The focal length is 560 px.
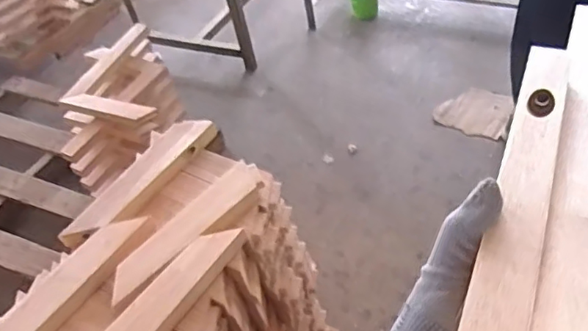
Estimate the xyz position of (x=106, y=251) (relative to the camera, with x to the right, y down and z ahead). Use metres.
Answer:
(-0.277, 0.132, 0.887)

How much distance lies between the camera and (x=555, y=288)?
0.768 ft

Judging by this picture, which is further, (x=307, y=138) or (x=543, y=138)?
(x=307, y=138)

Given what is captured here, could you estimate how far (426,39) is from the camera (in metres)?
2.700

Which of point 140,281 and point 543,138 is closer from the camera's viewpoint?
point 543,138

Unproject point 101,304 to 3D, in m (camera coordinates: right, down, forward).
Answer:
(-0.275, 0.204, 0.848)

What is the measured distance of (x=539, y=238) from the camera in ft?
0.841

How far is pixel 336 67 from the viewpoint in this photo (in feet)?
8.641

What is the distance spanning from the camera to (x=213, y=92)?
258.6 centimetres

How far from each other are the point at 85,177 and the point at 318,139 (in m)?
0.831

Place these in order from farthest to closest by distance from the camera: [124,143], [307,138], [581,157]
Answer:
[307,138]
[124,143]
[581,157]

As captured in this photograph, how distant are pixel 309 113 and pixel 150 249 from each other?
1529 mm

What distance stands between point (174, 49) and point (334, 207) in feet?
4.396

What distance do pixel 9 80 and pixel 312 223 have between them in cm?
162.9

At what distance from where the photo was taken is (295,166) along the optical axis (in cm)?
208.5

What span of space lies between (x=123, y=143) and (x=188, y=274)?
1117 mm

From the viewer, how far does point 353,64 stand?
8.679 ft

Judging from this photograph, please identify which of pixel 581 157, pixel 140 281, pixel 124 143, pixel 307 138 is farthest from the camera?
pixel 307 138

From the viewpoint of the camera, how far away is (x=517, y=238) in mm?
258

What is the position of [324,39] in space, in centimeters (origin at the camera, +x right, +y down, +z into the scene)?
(16.2, -61.9, 284.1)

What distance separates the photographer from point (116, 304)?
81.1 centimetres

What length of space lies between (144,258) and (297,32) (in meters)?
2.204
